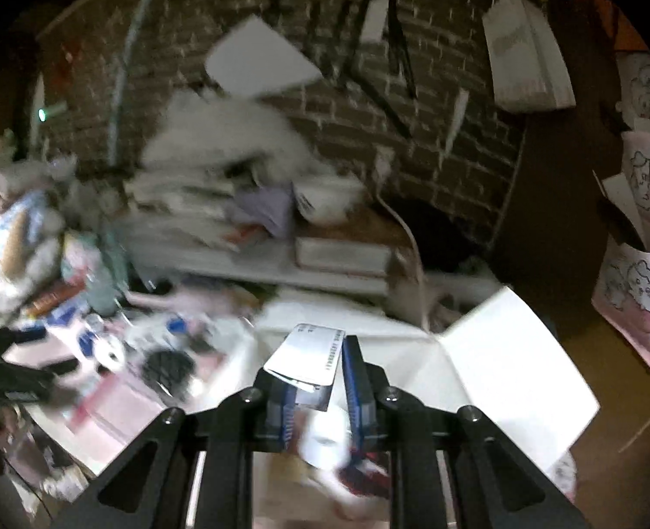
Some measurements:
The z-distance from the camera to the open white box located at <495, 362> is 147 mm.
As for the spot at pixel <478, 395> and the flat white packet located at <306, 358>, the farther away is the spot at pixel <478, 395>.
Of the spot at pixel <240, 464> and the spot at pixel <332, 106>, the shallower in depth is the spot at pixel <240, 464>.
